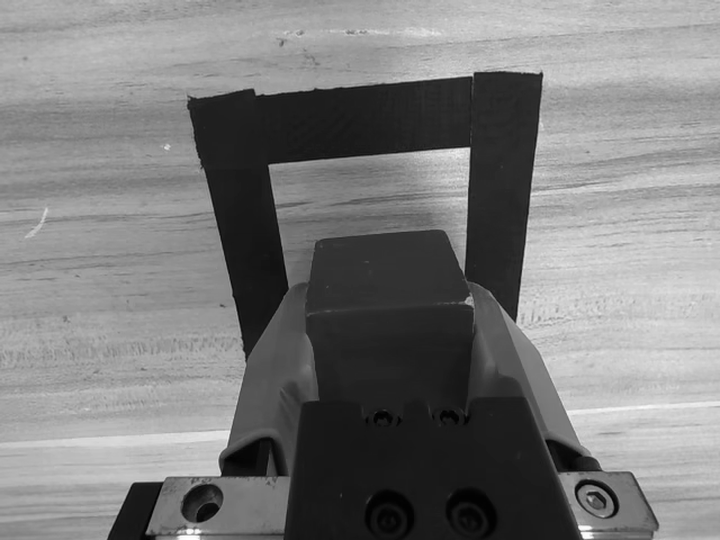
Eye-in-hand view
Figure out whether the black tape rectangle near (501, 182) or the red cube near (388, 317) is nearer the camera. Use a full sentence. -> Out of the red cube near (388, 317) and the black tape rectangle near (501, 182), closest to the camera is the red cube.
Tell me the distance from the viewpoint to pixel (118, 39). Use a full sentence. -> The picture puts pixel (118, 39) at a depth of 121 mm.
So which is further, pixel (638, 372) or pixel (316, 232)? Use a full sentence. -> Ranking pixel (638, 372) and pixel (316, 232) by depth, the farther comes out as pixel (638, 372).
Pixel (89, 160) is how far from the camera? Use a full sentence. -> The range from the camera to pixel (89, 160) is 135 mm.
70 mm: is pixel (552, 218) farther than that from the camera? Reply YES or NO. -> YES
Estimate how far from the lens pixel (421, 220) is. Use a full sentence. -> Pixel (421, 220) sits 145 mm from the camera.
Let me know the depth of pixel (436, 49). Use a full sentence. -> Pixel (436, 49) has a depth from the camera of 123 mm.
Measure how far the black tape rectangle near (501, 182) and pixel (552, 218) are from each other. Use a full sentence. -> Between the black tape rectangle near (501, 182) and pixel (552, 218), the distance is 23 mm.
